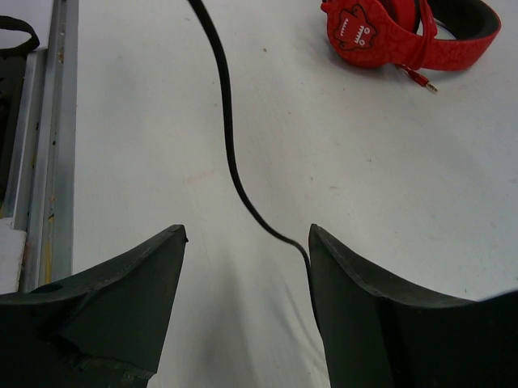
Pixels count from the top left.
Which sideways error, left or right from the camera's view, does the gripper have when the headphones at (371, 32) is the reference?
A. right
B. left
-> B
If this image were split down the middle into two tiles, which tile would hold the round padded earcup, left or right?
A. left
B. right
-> B
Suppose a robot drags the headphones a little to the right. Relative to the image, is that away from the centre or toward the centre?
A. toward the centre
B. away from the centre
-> B
